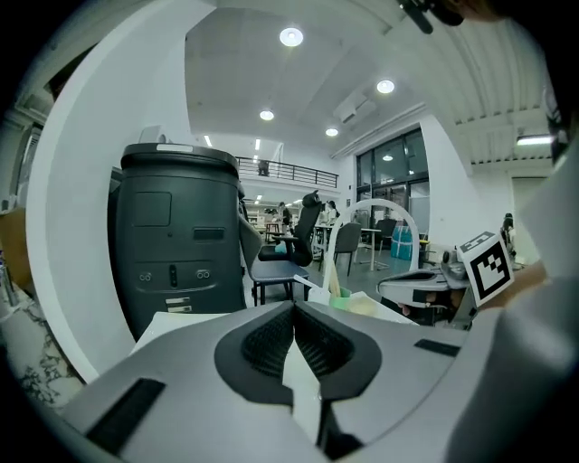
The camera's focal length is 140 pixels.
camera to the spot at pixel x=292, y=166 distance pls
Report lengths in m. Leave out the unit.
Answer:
6.07
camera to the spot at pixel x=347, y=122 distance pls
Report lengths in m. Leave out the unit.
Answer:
4.53
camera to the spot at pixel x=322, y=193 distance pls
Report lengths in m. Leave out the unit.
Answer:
6.75
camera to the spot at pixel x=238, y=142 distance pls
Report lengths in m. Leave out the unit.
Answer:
5.16
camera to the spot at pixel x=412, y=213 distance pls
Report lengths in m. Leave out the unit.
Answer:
3.64
